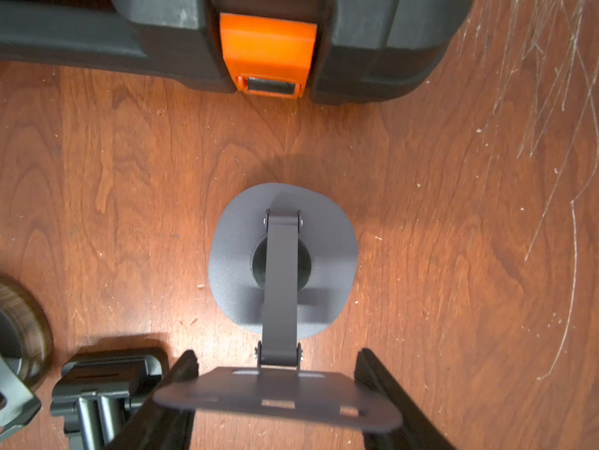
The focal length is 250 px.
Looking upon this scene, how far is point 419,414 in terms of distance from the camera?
6.8 cm

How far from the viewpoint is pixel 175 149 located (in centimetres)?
15.4

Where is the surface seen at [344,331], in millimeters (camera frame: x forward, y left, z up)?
(177, -30, -68)

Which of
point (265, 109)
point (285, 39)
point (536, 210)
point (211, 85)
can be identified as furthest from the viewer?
point (536, 210)

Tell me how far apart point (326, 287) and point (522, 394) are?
0.17 m

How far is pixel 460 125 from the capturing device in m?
0.17

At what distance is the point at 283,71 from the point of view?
0.10 meters

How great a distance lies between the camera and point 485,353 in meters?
0.19

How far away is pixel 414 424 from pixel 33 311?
226 mm

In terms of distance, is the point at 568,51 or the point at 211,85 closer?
the point at 211,85

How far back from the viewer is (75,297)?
0.16 metres

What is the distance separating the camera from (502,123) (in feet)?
0.56

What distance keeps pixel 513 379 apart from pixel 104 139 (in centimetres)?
31.5

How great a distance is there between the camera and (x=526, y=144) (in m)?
0.17

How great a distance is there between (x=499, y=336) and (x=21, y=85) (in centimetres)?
34.8

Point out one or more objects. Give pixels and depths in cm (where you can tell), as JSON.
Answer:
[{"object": "counter", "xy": [88, 176], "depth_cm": 15.2}, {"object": "plate", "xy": [274, 398]}]

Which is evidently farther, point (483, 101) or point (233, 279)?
point (483, 101)

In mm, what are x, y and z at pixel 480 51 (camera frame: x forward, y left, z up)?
(163, -110, 99)
